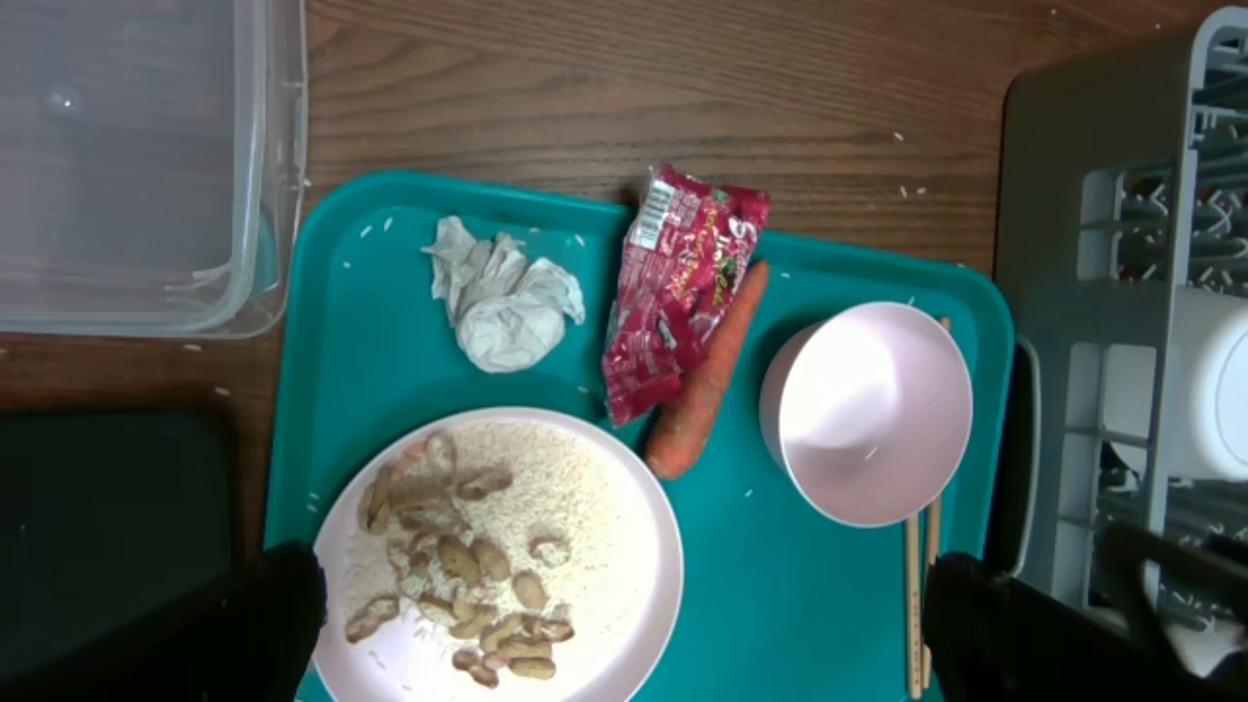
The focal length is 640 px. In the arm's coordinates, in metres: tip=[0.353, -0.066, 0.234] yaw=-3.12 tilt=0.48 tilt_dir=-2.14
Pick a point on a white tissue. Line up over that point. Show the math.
White tissue: at (509, 299)
Spot straight below the gripper: (492, 388)
Error right in the picture ≈ 0.006 m
Error up in the picture ≈ 0.046 m
Picture right, in the arm's axes = (cos(yaw), sin(yaw)) = (cos(-3.12), sin(-3.12)) = (-1.000, -0.022)
Picture up, in the arm's axes = (-sin(yaw), cos(yaw)) = (0.022, -1.000)
Move = error right × picture right + error up × picture up = 0.006 × (-1.000, -0.022) + 0.046 × (0.022, -1.000) = (-0.005, -0.046) m
Target = tip + move = (0.353, -0.066) + (-0.005, -0.046) = (0.348, -0.112) m
Length of the move = √((-0.005)² + (-0.046)²) = 0.046 m
Already lined up (within 0.02 m)? 0.046 ≥ 0.02, so no
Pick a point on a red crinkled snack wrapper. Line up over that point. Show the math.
Red crinkled snack wrapper: at (695, 231)
Spot straight below the gripper: (492, 388)
Error right in the picture ≈ 0.097 m
Error up in the picture ≈ 0.081 m
Picture right, in the arm's axes = (cos(yaw), sin(yaw)) = (cos(-3.12), sin(-3.12)) = (-1.000, -0.022)
Picture up, in the arm's axes = (-sin(yaw), cos(yaw)) = (0.022, -1.000)
Move = error right × picture right + error up × picture up = 0.097 × (-1.000, -0.022) + 0.081 × (0.022, -1.000) = (-0.095, -0.083) m
Target = tip + move = (0.353, -0.066) + (-0.095, -0.083) = (0.258, -0.149) m
Length of the move = √((-0.095)² + (-0.083)²) = 0.126 m
Already lined up (within 0.02 m)? 0.126 ≥ 0.02, so no
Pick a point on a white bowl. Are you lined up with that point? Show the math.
White bowl: at (864, 402)
Spot straight below the gripper: (492, 388)
Error right in the picture ≈ 0.219 m
Error up in the picture ≈ -0.012 m
Picture right, in the arm's axes = (cos(yaw), sin(yaw)) = (cos(-3.12), sin(-3.12)) = (-1.000, -0.022)
Picture up, in the arm's axes = (-sin(yaw), cos(yaw)) = (0.022, -1.000)
Move = error right × picture right + error up × picture up = 0.219 × (-1.000, -0.022) + (-0.012) × (0.022, -1.000) = (-0.219, 0.007) m
Target = tip + move = (0.353, -0.066) + (-0.219, 0.007) = (0.134, -0.059) m
Length of the move = √((-0.219)² + 0.007²) = 0.219 m
Lined up (within 0.02 m)? 0.219 ≥ 0.02, so no
